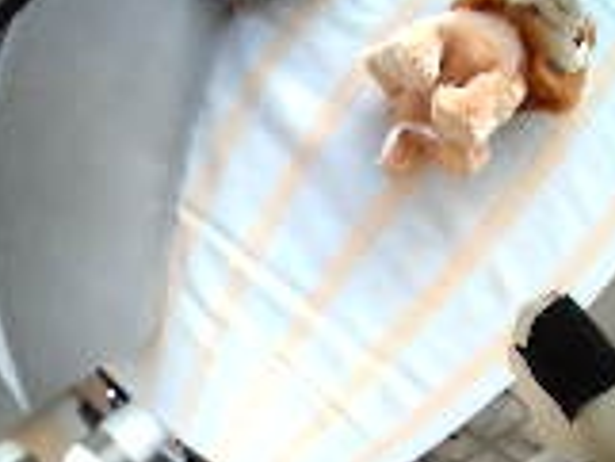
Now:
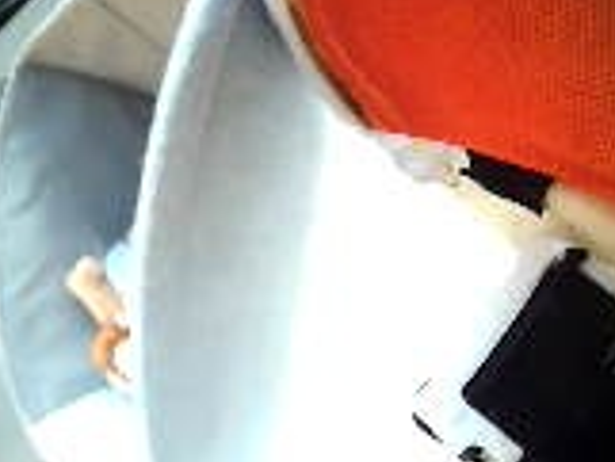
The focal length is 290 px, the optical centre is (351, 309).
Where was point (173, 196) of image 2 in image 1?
moved
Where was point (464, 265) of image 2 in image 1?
[284, 86]
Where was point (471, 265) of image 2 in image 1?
[292, 85]
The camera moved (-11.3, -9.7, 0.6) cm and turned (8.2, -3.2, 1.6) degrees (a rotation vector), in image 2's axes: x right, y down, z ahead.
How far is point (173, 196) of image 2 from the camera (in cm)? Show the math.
Same point in image 1: it moved, so can't triangulate
Depth ≈ 5.2 cm
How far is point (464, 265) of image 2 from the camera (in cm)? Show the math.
Same point in image 1: (284, 86)
Lens distortion: too large to triangulate
Depth ≈ 18.1 cm
